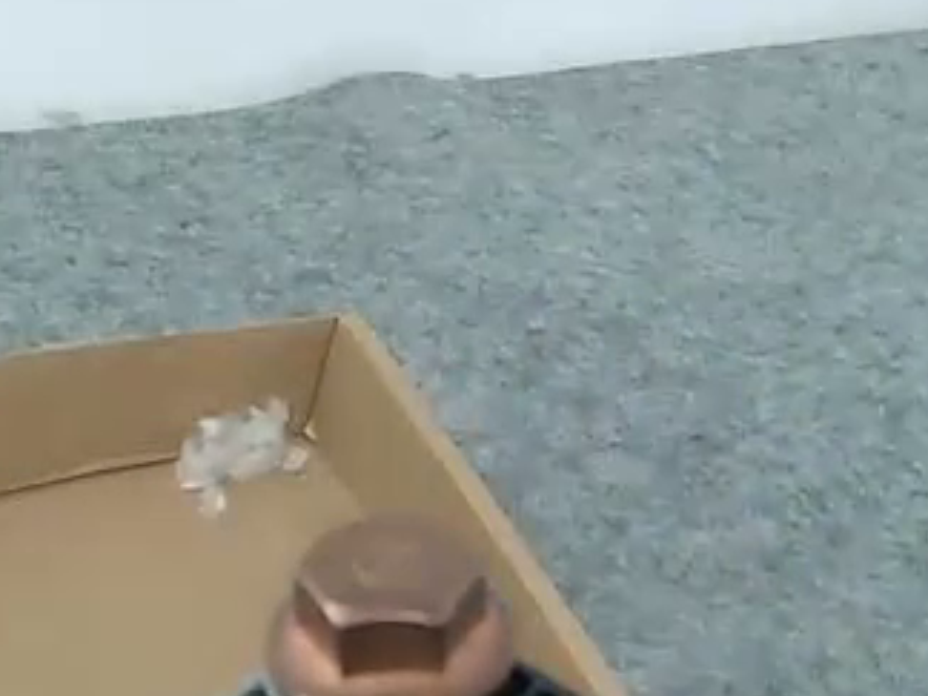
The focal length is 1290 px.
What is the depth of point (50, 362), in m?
0.296
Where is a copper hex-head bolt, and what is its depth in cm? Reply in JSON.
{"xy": [388, 634], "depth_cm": 10.7}
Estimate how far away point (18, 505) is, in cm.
30.9
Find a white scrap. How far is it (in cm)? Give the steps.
Location: (236, 448)
Opposite edges: (179, 483), (288, 425)
Apparent span = √((288 - 179)² + (483 - 425)²) = 123 px
Physical span ≈ 3.1 cm
Depth = focal length · physical span / apparent span = 1290 · 3.1 / 123 = 32.5 cm
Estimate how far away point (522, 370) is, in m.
0.389
